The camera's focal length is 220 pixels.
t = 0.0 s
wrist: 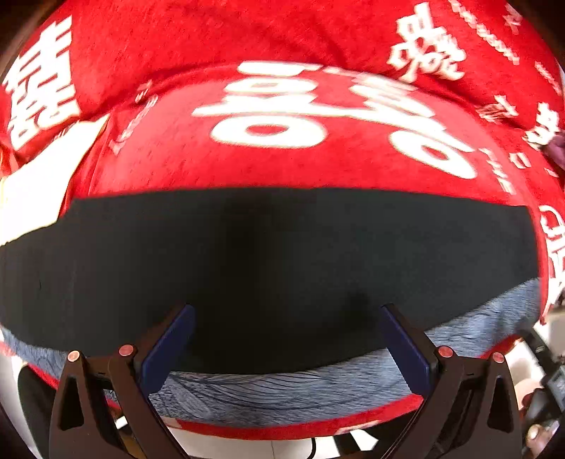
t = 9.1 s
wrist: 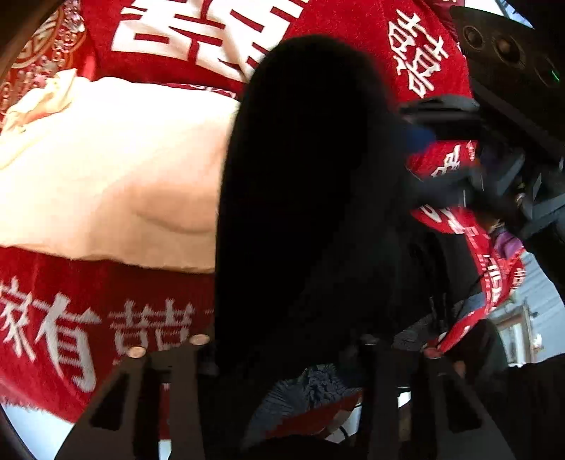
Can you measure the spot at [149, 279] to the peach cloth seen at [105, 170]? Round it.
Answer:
approx. 11 centimetres
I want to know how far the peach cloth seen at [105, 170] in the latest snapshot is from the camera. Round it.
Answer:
approx. 14 centimetres
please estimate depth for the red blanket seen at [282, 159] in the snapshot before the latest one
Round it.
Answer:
approx. 19 centimetres
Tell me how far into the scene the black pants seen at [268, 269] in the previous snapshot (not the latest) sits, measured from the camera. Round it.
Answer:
approx. 14 centimetres
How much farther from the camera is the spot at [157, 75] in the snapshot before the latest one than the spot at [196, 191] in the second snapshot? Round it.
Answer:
9 centimetres
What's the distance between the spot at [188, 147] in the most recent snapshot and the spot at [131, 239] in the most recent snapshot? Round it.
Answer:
approx. 13 centimetres
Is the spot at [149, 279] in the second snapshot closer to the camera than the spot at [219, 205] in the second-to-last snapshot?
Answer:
yes
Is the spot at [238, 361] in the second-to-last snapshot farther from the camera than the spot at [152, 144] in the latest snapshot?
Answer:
no
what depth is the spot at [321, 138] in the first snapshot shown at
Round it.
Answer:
approx. 20 centimetres
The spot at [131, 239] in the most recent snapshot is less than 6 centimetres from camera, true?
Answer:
no
